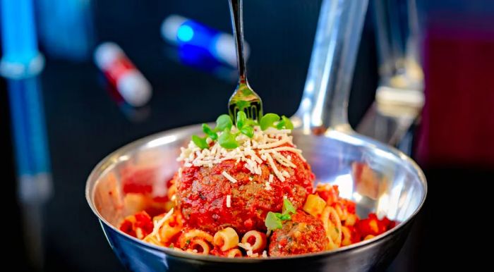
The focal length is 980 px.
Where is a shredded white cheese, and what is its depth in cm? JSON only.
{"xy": [248, 154], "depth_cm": 57.0}
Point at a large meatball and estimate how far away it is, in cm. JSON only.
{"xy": [238, 194], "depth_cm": 56.6}
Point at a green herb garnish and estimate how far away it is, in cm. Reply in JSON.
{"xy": [241, 127], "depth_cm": 58.1}
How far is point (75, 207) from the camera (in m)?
0.804
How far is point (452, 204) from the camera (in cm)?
78.5
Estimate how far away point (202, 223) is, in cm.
57.1
